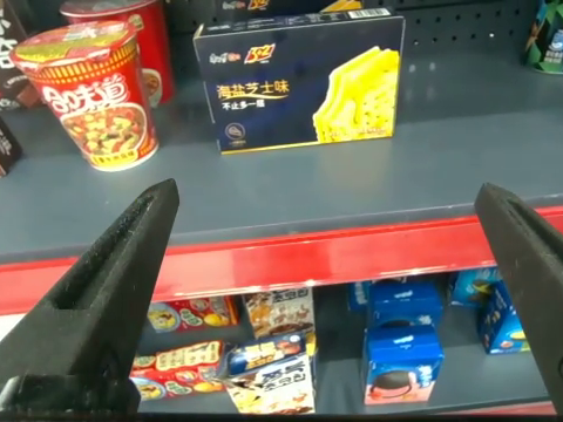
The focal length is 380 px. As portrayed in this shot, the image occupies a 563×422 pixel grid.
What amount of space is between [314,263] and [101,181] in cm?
19.9

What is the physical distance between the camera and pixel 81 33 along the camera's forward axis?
0.318m

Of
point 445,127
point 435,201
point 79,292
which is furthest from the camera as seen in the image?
point 445,127

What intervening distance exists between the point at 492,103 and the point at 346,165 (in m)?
0.187

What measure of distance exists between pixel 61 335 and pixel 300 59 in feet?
0.896

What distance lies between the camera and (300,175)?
1.050ft

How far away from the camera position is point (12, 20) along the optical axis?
1.302 ft

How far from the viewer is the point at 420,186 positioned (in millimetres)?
300

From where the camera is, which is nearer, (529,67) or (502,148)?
(502,148)

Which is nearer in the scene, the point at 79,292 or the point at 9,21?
the point at 79,292

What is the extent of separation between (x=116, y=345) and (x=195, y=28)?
1.453ft

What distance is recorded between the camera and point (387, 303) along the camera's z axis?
0.550m

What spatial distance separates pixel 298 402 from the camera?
53.0 cm

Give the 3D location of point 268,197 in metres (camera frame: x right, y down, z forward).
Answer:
(-0.009, -0.010, 0.302)

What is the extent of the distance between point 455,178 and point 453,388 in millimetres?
416

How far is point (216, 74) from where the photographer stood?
304 mm

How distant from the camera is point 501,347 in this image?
1.904ft

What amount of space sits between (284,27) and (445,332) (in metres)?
0.561

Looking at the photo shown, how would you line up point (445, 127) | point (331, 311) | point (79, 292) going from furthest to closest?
point (331, 311)
point (445, 127)
point (79, 292)

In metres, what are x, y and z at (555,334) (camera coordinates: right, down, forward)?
(0.063, 0.028, 0.086)

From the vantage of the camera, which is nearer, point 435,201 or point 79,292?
point 79,292

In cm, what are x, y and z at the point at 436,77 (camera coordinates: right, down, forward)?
(17.9, -15.3, 43.9)

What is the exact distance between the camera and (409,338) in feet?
1.655
